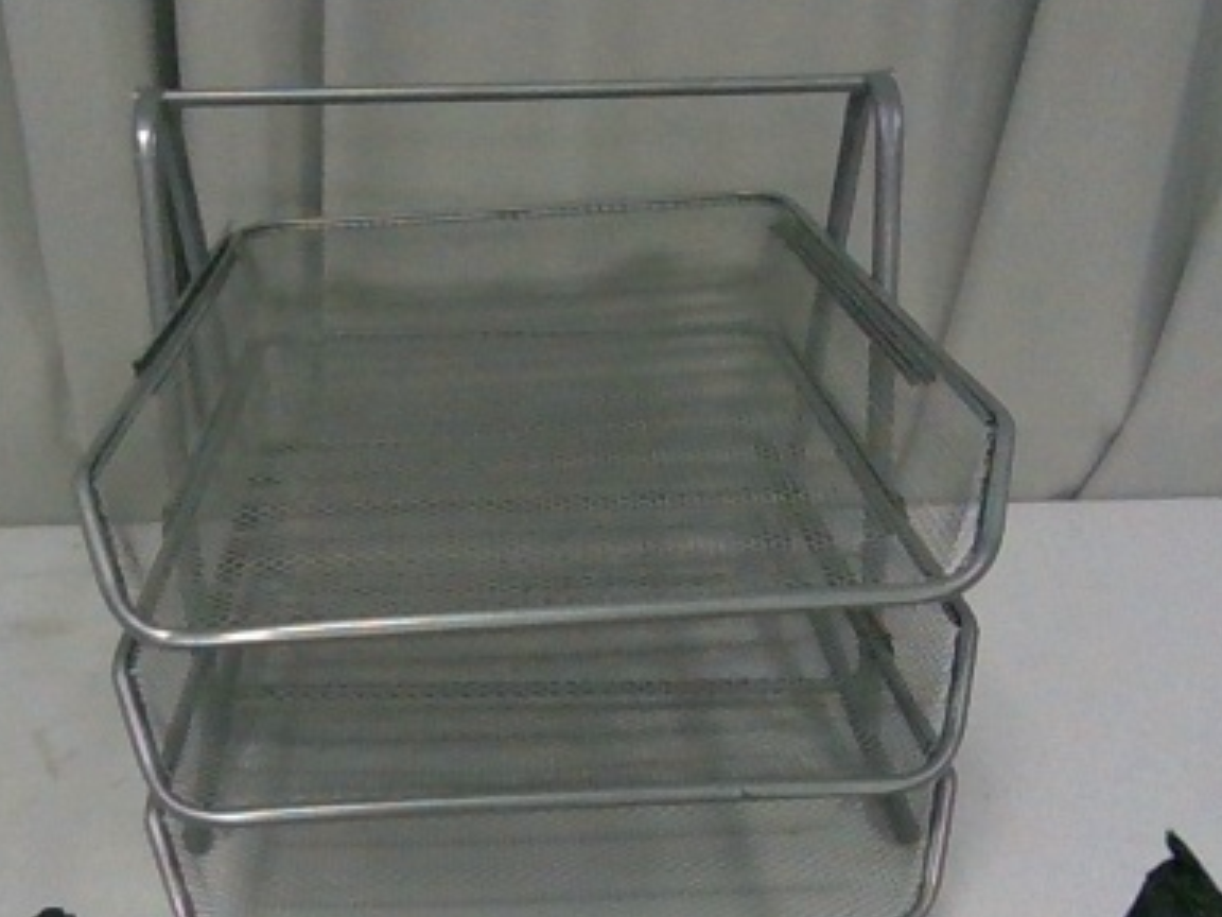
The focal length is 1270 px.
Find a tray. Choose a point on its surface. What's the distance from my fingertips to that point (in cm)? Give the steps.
Where the fingertips would meet: at (549, 914), depth ≈ 10.0 cm
Tray: at (736, 425), depth ≈ 69.0 cm
Forward = object depth - fingertip depth = 69.0 - 10.0 = 59.0 cm
Right of the fingertips ≈ 14.8 cm
Down from the fingertips ≈ -13.4 cm
Distance = sqrt(forward^2 + right^2 + down^2) = sqrt(59.0^2 + 14.8^2 + (-13.4)^2) = 62.3 cm
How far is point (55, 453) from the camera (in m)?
0.714
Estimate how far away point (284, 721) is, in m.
0.576
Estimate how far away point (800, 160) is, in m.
0.632
